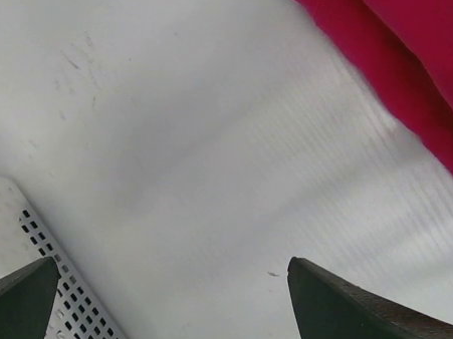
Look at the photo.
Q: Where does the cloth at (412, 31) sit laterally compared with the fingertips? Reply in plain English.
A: Probably 12.1 centimetres right.
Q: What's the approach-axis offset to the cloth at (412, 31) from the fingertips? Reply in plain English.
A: That'd be 11.7 centimetres.
